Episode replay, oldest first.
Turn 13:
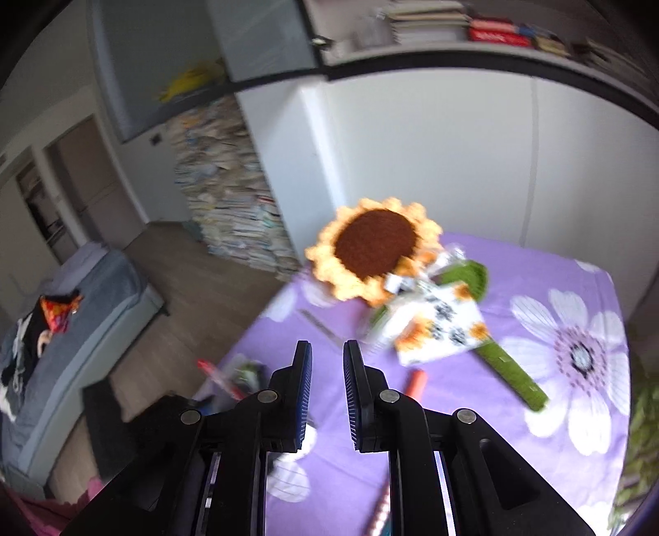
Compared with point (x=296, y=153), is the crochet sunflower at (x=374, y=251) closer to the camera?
yes
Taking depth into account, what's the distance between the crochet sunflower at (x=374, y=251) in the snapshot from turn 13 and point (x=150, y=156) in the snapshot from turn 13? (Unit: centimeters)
around 265.5 cm
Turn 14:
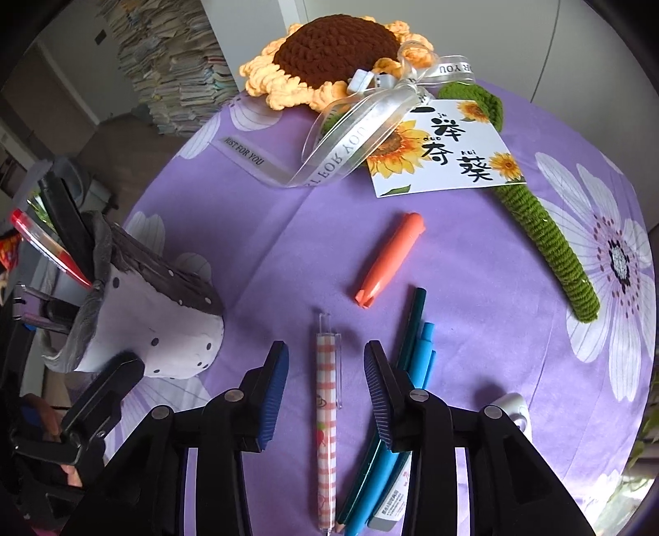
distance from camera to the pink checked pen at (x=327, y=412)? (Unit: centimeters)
around 11.8 cm
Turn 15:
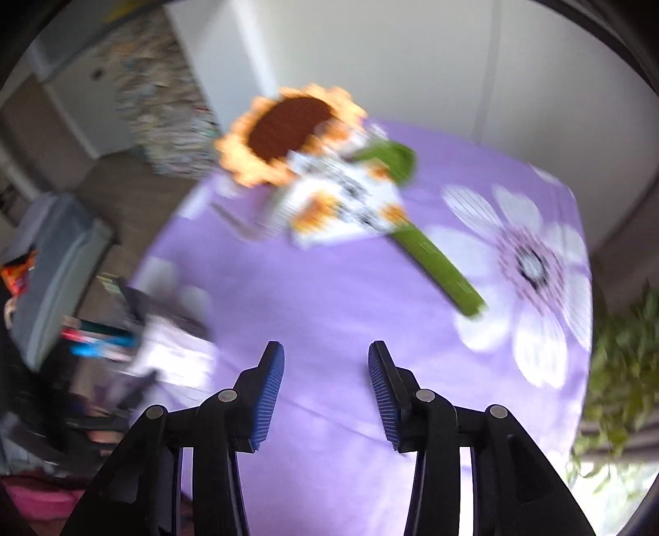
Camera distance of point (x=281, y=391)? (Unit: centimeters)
around 21.2 cm
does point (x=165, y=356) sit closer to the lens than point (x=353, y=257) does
yes
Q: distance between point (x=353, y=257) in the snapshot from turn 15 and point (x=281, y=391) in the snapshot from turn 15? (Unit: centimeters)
around 14.9 cm
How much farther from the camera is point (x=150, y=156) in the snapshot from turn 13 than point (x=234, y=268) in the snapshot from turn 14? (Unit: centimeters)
167.8 cm
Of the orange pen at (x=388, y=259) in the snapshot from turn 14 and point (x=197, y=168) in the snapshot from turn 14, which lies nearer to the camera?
the orange pen at (x=388, y=259) in the snapshot from turn 14
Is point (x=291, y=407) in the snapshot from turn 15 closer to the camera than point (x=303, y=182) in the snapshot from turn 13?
yes
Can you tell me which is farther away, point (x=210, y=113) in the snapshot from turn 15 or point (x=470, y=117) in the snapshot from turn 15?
point (x=210, y=113) in the snapshot from turn 15
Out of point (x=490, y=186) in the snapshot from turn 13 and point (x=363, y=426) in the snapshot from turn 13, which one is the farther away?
point (x=490, y=186) in the snapshot from turn 13
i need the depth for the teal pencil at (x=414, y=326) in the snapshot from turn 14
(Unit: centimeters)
around 13.0 cm
